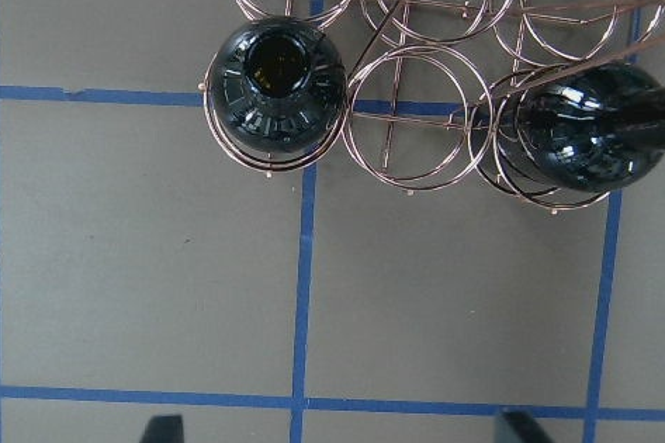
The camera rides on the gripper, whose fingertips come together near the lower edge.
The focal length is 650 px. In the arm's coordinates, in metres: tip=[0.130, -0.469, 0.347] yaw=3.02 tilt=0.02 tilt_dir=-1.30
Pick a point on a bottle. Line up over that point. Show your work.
Bottle: at (277, 89)
Where the gripper would land: (309, 240)
Offset right in the picture ≈ -0.015 m
Offset up in the picture ≈ 0.094 m
Picture right, in the arm's axes = (cos(yaw), sin(yaw)) = (cos(3.02), sin(3.02)) = (-0.993, 0.121)
Picture up, in the arm's axes = (-sin(yaw), cos(yaw)) = (-0.121, -0.993)
Move = offset right * picture right + offset up * picture up = -0.015 * (-0.993, 0.121) + 0.094 * (-0.121, -0.993) = (0.004, -0.095) m
Target = tip + move = (0.130, -0.469) + (0.004, -0.095) = (0.134, -0.564) m
Length of the move = sqrt(0.004^2 + (-0.095)^2) = 0.095 m
Lined up before the move (within 0.02 m)? 0.095 >= 0.02, so no
